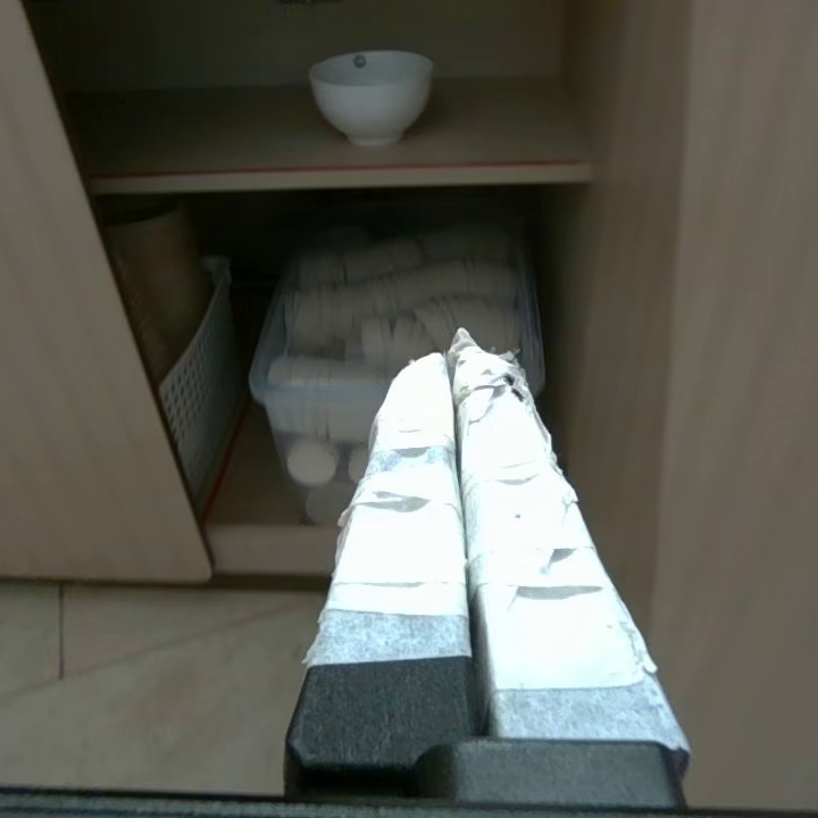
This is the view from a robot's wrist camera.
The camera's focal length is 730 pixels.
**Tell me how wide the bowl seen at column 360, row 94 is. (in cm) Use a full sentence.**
The bowl seen at column 360, row 94 is roughly 10.1 cm across.

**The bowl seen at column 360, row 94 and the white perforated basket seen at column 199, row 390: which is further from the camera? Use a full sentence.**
Of the bowl seen at column 360, row 94 and the white perforated basket seen at column 199, row 390, the camera is farther from the white perforated basket.

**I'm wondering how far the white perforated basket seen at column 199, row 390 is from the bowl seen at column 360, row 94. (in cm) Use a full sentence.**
Measured in 3D, the distance from the bowl seen at column 360, row 94 to the white perforated basket seen at column 199, row 390 is 40.8 cm.

